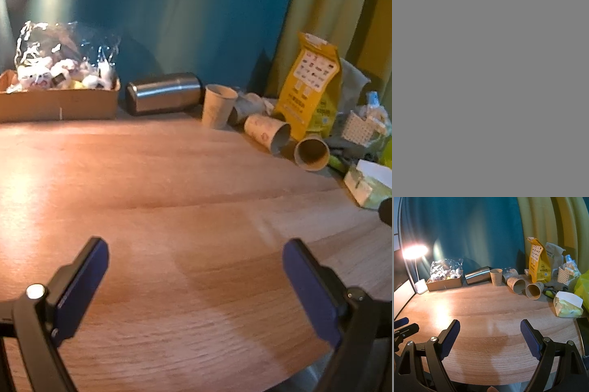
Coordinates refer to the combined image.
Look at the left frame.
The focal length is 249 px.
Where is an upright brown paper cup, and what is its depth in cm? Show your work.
Position in the image: (216, 105)
Edge pixels: (203, 105), (232, 109)
Apparent size = sqrt((232 - 203)^2 + (109 - 105)^2) = 29 px
True size ≈ 6.1 cm
Distance = focal length * true size / apparent size = 249 * 6.1 / 29 = 52.4 cm
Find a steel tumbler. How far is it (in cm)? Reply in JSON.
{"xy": [165, 92], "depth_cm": 49.3}
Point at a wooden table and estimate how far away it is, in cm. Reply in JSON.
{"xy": [130, 197], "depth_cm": 31.7}
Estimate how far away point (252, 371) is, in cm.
17.5
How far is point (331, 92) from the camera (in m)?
0.501
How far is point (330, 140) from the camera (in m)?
0.524
